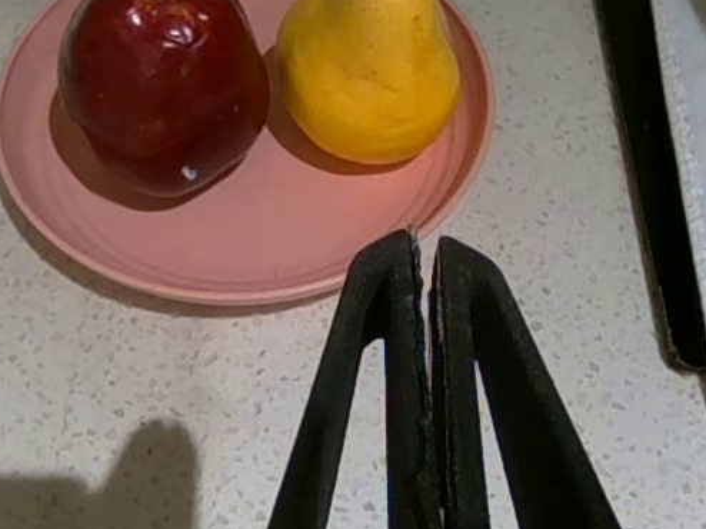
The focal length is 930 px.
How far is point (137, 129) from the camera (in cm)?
31.4
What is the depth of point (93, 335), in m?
0.325
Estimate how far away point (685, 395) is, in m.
0.315
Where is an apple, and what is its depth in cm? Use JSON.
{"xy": [165, 73], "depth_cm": 30.6}
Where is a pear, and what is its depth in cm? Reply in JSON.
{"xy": [368, 66], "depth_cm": 32.3}
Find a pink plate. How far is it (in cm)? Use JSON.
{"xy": [253, 245], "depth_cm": 34.1}
